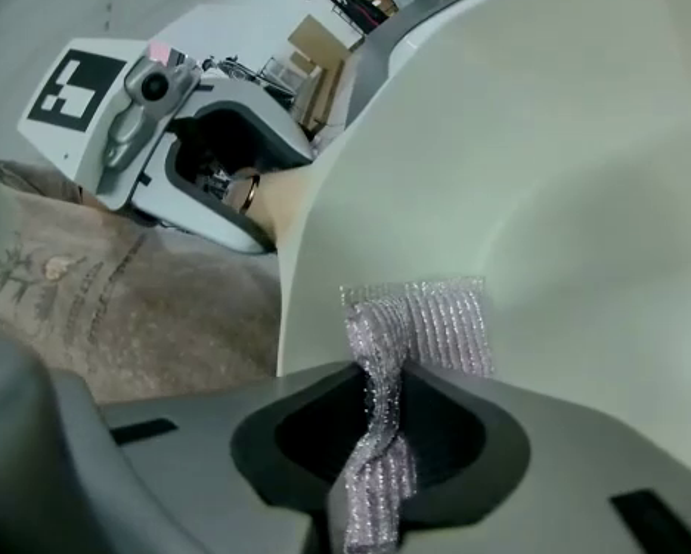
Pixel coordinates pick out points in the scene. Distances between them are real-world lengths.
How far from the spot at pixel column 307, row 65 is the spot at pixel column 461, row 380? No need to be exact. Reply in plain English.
Best guess: 4660 mm.

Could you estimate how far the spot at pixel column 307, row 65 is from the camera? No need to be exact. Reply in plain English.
It's about 2907 mm away.

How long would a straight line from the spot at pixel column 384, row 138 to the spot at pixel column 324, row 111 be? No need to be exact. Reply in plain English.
Around 3333 mm, point to point.

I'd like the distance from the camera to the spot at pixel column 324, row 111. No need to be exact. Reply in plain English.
Estimated at 2604 mm.

